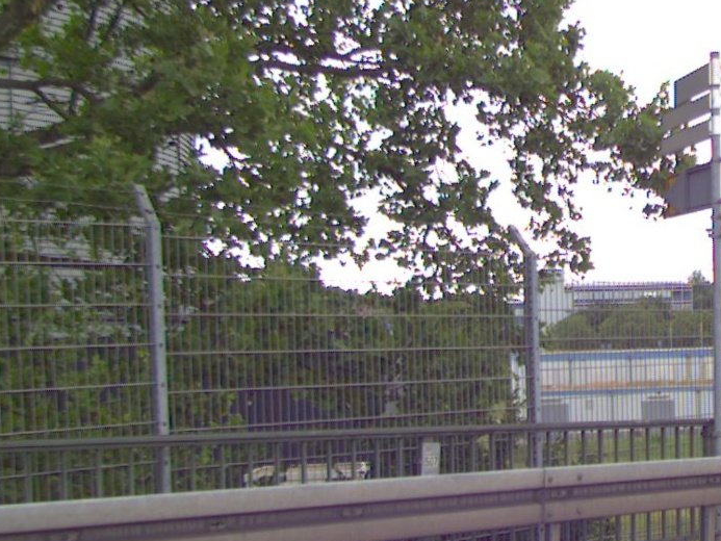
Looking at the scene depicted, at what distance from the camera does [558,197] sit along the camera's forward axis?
10.8 meters

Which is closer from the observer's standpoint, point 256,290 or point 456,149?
point 256,290

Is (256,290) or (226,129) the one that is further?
(226,129)

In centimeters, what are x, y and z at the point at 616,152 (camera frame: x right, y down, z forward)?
(283, -128, 1125)

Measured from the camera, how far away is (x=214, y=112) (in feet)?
25.8

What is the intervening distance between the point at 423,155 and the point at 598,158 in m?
2.03

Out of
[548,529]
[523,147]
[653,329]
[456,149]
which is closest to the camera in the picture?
[548,529]

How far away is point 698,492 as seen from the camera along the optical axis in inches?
246

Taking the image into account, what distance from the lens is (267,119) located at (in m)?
8.13

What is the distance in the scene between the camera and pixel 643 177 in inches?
424

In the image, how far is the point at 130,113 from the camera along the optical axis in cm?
805

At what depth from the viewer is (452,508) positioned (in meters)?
5.42

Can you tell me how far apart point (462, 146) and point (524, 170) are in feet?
8.83

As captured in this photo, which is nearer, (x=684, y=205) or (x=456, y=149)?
(x=684, y=205)

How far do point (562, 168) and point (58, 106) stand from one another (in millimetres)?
5677

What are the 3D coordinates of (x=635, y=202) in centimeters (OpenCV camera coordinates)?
(299, -74, 1105)

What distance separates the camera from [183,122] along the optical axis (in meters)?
8.00

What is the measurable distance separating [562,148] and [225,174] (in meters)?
4.09

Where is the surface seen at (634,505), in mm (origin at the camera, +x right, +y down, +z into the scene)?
(1642, 1355, 5998)

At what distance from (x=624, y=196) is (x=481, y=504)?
20.3 feet

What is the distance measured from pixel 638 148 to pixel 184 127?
4.93 meters

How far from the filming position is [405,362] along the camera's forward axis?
9546 mm

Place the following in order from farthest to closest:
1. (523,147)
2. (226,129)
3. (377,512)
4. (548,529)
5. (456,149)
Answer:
(523,147), (456,149), (226,129), (548,529), (377,512)
